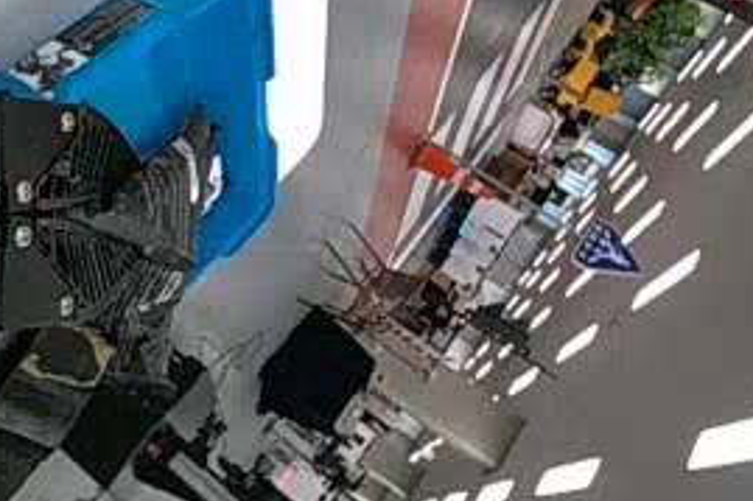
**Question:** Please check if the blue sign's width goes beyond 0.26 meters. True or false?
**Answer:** True.

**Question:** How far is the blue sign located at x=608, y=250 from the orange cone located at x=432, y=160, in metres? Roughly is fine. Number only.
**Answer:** 1.5

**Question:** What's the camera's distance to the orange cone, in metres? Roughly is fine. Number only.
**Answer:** 5.0

